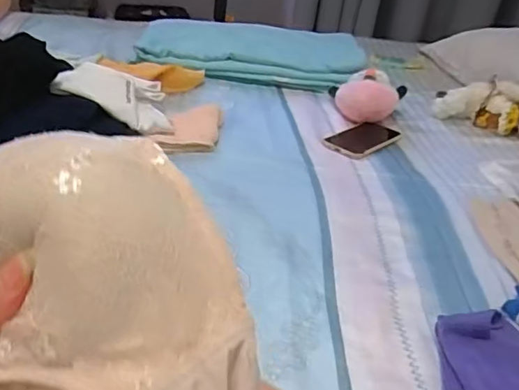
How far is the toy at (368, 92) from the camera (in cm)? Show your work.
Endpoints: (346, 118), (404, 86)
True size ≈ 12.8 cm
Size in pixels = √((404 − 346)² + (118 − 86)²) = 66 px
Focal length ≈ 560 px
Depth = focal length × true size / size in pixels = 560 × 12.8 / 66 = 108.6 cm
